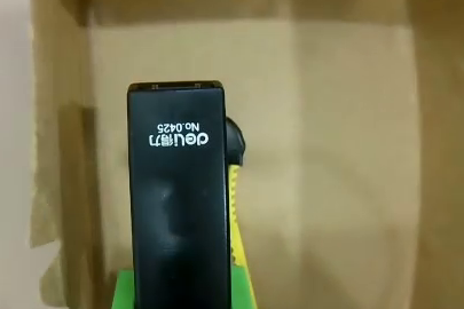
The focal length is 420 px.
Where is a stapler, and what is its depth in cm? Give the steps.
Location: (177, 237)
Endpoints: (134, 256), (230, 254)
Size in pixels = sqrt((230 - 134)**2 + (256 - 254)**2) = 96 px
Real size ~ 2.6 cm
Depth = focal length * real size / size in pixels = 420 * 2.6 / 96 = 11.4 cm
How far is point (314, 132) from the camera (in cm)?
20.4
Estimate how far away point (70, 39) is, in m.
0.17
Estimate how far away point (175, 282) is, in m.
0.11
